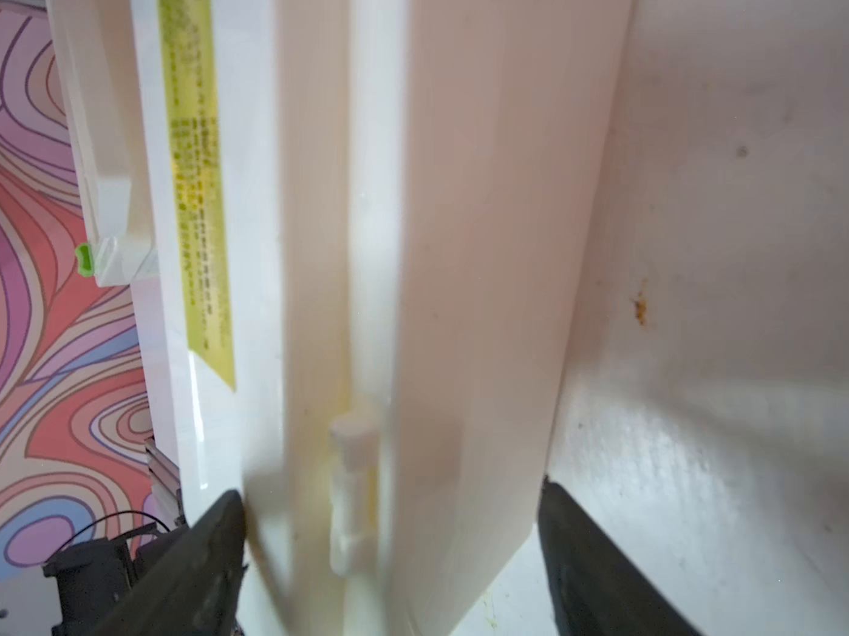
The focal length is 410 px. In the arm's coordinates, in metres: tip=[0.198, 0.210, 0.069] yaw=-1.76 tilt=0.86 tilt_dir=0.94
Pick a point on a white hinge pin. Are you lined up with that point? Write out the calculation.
White hinge pin: at (352, 448)
Where the gripper would land if it went straight down: (402, 509)
Error right in the image ≈ 0.008 m (measured in the arm's xy plane; from this camera angle, the point appears left of the landing spot)
Error up in the image ≈ 0.025 m
Image right, in the arm's axes = (cos(yaw), sin(yaw)) = (cos(-1.76), sin(-1.76)) = (-0.188, -0.982)
Image up, in the arm's axes = (-sin(yaw), cos(yaw)) = (0.982, -0.188)
Move = error right × image right + error up × image up = 0.008 × (-0.188, -0.982) + 0.025 × (0.982, -0.188) = (0.023, -0.013) m
Goal = tip + move = (0.198, 0.210) + (0.023, -0.013) = (0.221, 0.197) m
Length of the move = √(0.023² + (-0.013)²) = 0.026 m
Lined up (within 0.02 m)? 0.026 ≥ 0.02, so no
